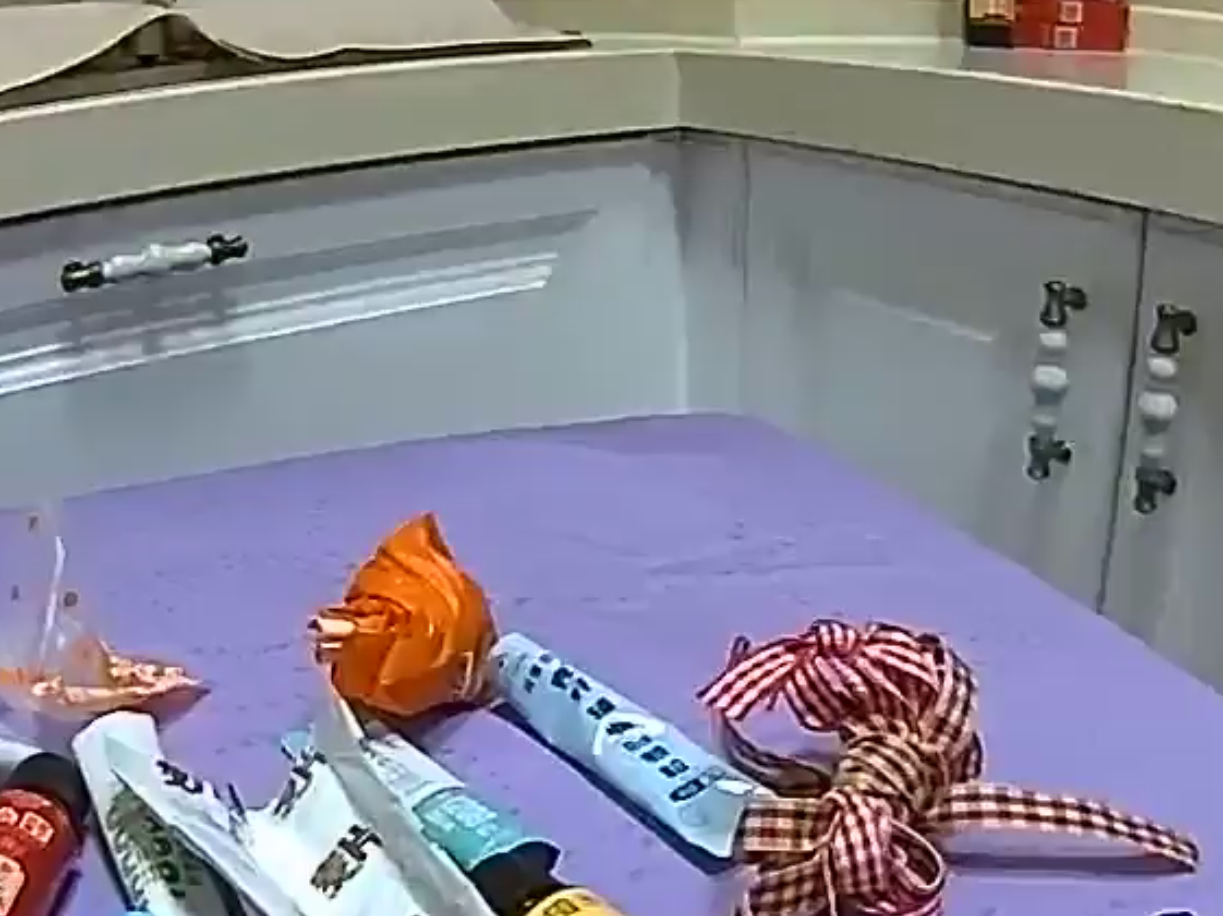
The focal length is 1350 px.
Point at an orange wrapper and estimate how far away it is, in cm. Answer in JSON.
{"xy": [400, 651], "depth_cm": 30.7}
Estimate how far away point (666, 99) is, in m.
0.951
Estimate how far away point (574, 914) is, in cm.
23.0
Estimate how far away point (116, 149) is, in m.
0.750
